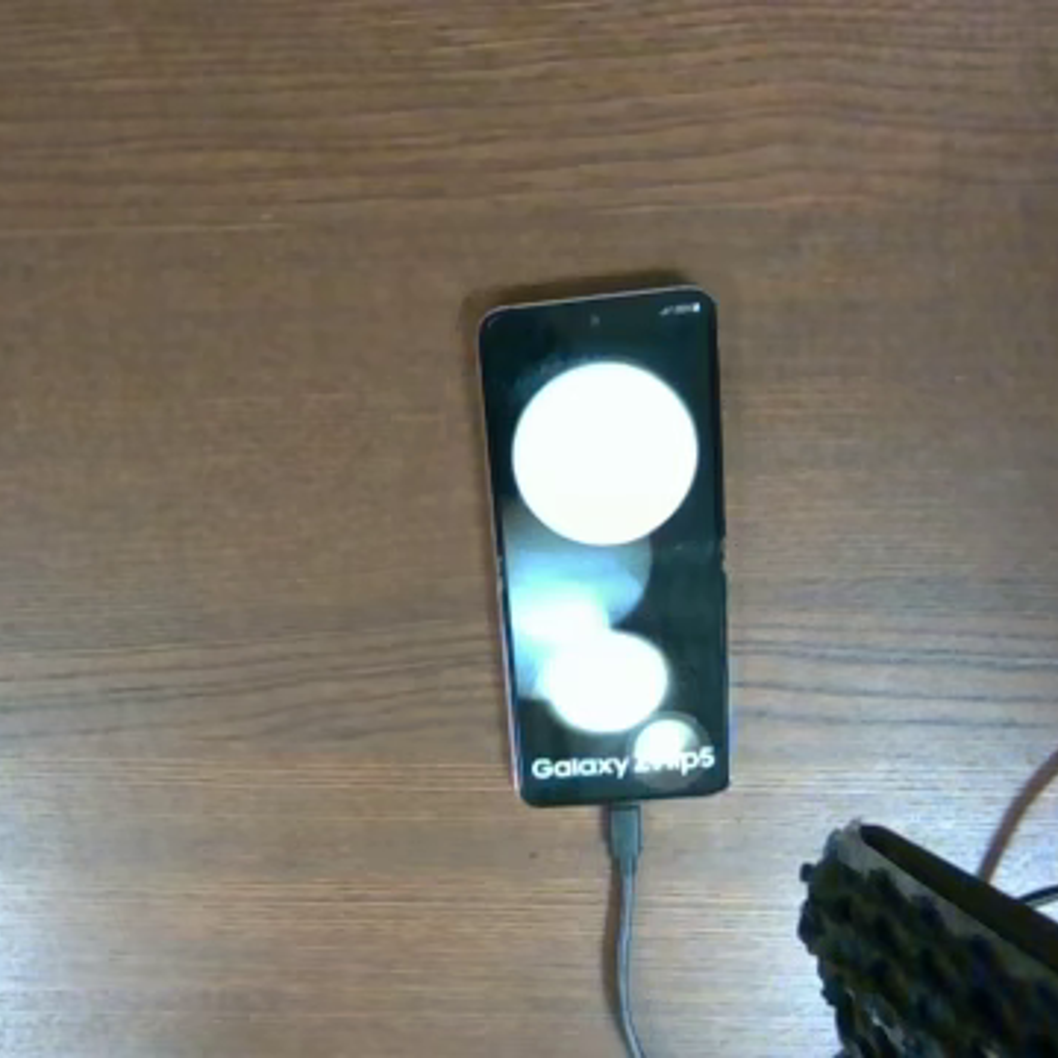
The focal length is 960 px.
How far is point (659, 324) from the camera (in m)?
0.285
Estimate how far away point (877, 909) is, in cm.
8.8
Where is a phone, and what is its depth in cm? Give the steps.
Location: (598, 365)
Endpoints: (593, 299), (635, 797)
Apparent size = sqrt((635 - 593)^2 + (797 - 299)^2) = 500 px
True size ≈ 16.2 cm
Depth = focal length * true size / apparent size = 960 * 16.2 / 500 = 31.1 cm
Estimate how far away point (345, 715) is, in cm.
32.6
